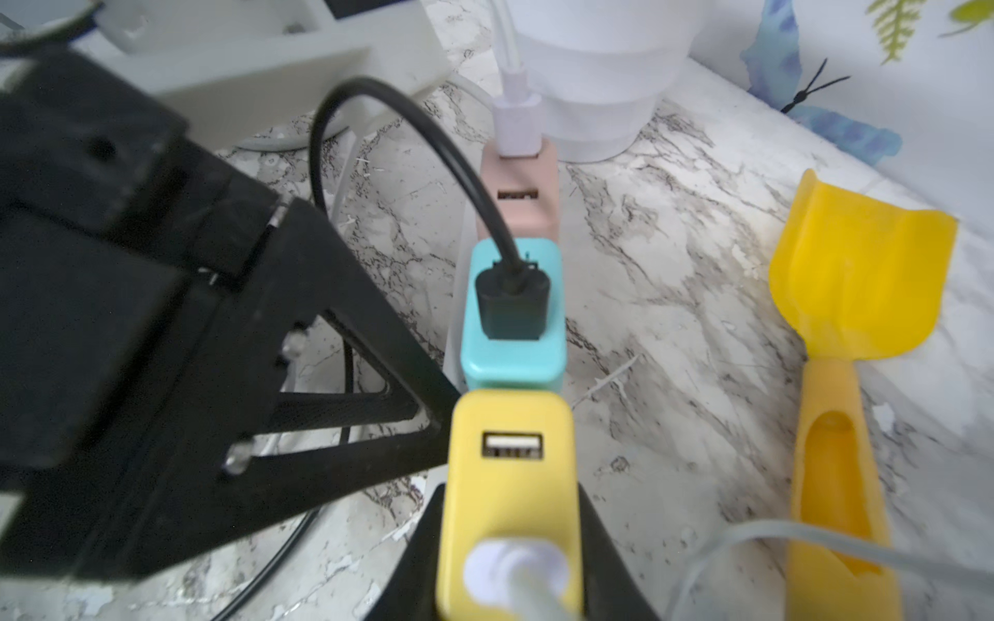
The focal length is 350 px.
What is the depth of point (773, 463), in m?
0.138
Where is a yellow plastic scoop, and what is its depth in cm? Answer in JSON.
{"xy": [861, 257], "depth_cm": 17.3}
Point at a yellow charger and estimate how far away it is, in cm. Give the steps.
Location: (512, 497)
Opposite edges: (444, 505), (578, 505)
Span in pixels = 578 - 444 = 134 px
Real span ~ 2.5 cm
Depth = focal length * real span / span in pixels = 350 * 2.5 / 134 = 6.5 cm
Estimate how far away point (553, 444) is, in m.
0.069
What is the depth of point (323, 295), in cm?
6.9
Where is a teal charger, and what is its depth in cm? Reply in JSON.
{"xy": [498, 363], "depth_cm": 7.9}
